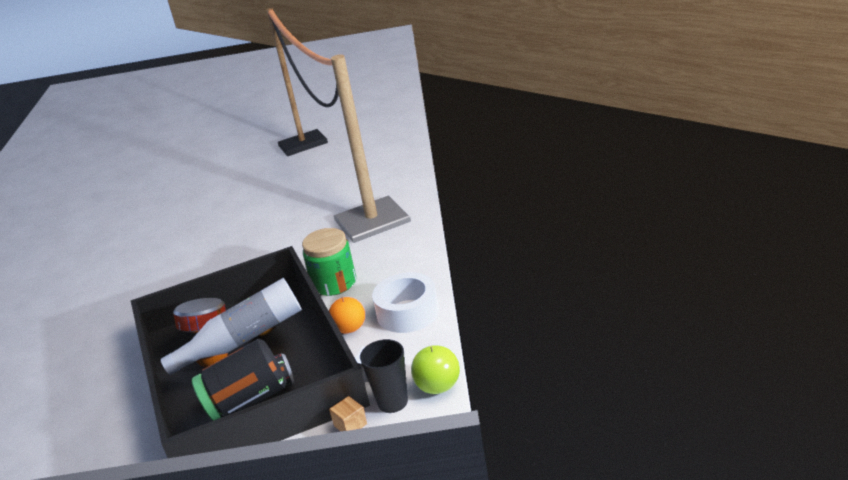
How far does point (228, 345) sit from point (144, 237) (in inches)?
23.43

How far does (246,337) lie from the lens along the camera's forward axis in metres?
1.441

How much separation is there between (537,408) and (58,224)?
1417 millimetres

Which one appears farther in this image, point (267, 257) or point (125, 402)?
point (267, 257)

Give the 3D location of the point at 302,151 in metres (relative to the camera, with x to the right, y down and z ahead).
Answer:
(-0.291, -0.212, 2.163)

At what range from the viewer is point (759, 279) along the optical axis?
300.6 cm

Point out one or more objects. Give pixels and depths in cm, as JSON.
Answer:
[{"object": "cube", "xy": [348, 415], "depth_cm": 131.4}, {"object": "jar", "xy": [329, 261], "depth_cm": 159.3}]

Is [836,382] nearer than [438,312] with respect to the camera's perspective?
No

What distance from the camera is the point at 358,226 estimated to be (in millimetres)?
1802

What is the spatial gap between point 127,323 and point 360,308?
1.524 feet

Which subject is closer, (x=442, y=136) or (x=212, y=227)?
(x=212, y=227)

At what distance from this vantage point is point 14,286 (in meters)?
1.837

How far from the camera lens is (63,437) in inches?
56.05

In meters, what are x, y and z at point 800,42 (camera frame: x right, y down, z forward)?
(1.471, -0.772, 3.526)

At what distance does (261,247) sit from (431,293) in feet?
1.513

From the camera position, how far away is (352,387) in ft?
4.425

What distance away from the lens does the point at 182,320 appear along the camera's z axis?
1490mm

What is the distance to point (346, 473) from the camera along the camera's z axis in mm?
913
